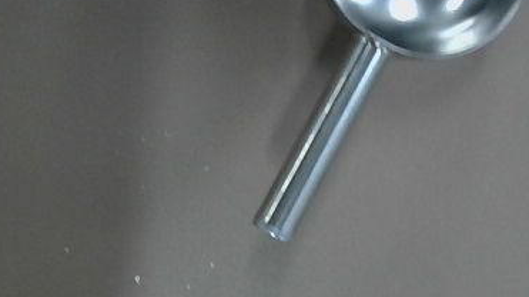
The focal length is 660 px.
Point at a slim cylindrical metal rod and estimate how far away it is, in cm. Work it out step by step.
Pixel: (278, 217)
Edges: (305, 129), (336, 146)
Span in pixels = √((336 − 305)² + (146 − 129)²) = 35 px
Physical span ≈ 1.8 cm
Distance from the camera = focal length × physical span / span in pixels = 660 × 1.8 / 35 = 33.9 cm
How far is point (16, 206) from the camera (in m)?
0.327
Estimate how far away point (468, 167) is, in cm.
35.3
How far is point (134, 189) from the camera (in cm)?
33.4
